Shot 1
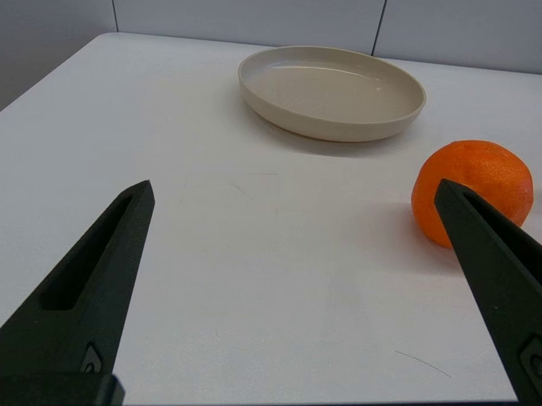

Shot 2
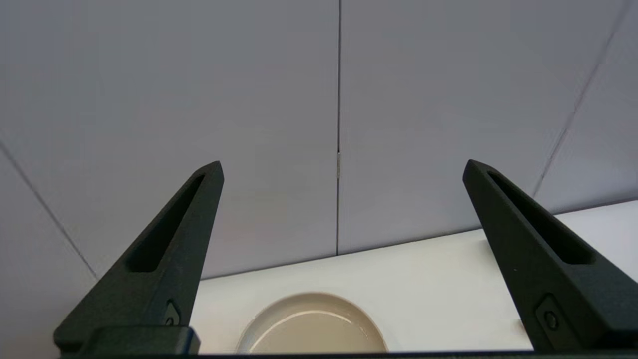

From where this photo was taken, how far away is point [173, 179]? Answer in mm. 432 millimeters
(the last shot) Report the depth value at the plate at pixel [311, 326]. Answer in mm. 495 millimeters
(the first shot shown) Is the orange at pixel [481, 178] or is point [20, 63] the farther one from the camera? point [20, 63]
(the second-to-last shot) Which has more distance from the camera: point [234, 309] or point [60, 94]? point [60, 94]
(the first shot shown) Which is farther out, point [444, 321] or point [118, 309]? point [444, 321]
